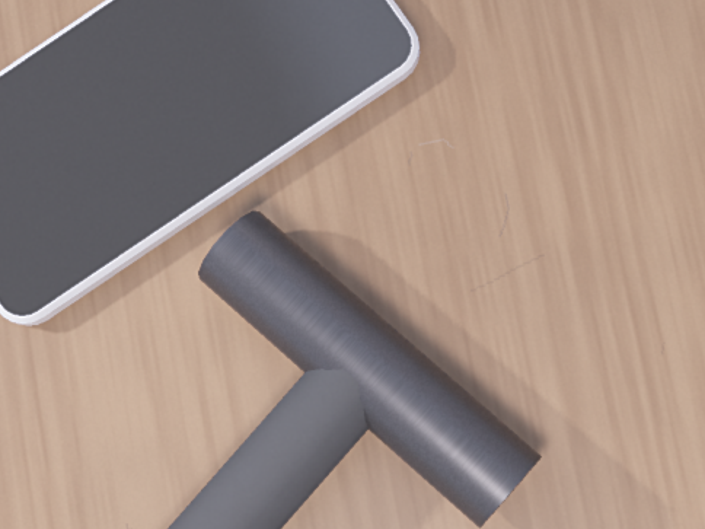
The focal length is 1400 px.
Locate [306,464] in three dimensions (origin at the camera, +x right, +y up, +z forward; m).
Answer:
(-0.013, -0.056, 0.393)

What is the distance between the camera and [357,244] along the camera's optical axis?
1.399 ft

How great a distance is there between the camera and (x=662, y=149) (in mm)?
421

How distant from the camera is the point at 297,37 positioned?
431mm

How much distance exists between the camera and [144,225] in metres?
0.43

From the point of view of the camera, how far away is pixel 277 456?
1.288 feet

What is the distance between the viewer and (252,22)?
0.43m

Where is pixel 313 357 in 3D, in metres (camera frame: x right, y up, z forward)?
(-0.011, -0.027, 0.398)

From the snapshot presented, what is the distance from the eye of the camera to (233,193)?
0.43 m

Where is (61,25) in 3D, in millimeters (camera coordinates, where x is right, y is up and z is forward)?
(-93, 76, 450)

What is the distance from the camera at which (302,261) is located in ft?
1.33

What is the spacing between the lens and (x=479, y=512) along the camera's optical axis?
1.269 ft
